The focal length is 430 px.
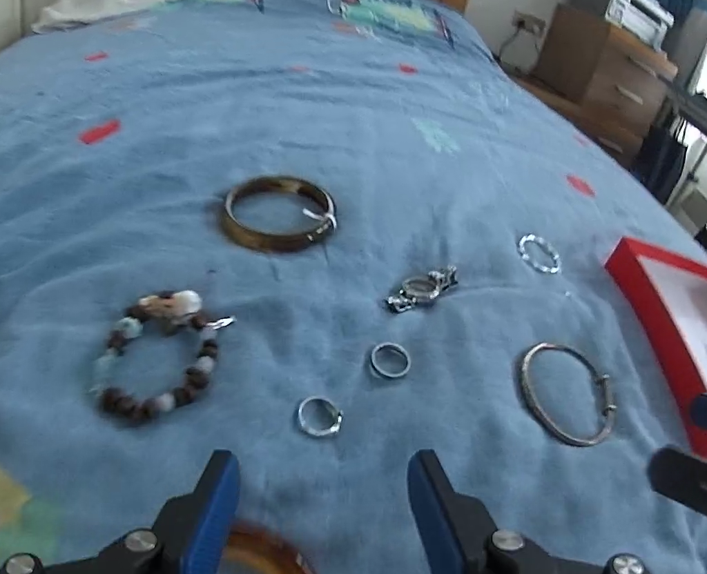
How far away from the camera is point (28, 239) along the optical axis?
21.3 cm

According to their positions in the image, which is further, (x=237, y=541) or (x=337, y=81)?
(x=337, y=81)

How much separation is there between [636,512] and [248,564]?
0.202 meters

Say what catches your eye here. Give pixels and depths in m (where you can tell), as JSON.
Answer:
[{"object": "dark bangle", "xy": [281, 212]}, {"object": "twisted silver ring", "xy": [539, 254]}, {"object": "bed", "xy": [164, 113], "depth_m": 0.364}, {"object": "beaded bracelet", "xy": [157, 359]}, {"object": "thin silver bangle", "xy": [569, 393]}, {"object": "red box", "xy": [650, 299], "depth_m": 0.284}]

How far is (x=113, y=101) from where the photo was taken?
38.1cm

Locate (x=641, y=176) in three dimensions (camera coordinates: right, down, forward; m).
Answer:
(1.207, -0.507, 1.443)

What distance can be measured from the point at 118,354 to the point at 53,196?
16.1 cm

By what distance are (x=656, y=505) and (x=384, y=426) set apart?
17.3cm

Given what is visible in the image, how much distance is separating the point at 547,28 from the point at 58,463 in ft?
7.210

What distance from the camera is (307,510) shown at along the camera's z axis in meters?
0.150

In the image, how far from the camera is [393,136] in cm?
41.7

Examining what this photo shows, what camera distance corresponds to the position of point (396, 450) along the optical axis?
0.177 metres

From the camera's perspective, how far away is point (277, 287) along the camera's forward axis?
22.7cm

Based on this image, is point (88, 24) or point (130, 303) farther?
point (88, 24)

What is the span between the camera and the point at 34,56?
580 millimetres

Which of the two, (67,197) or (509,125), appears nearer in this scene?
(67,197)

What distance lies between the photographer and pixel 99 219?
238mm

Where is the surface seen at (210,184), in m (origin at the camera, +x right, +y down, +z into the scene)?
(-0.100, -0.075, 0.283)
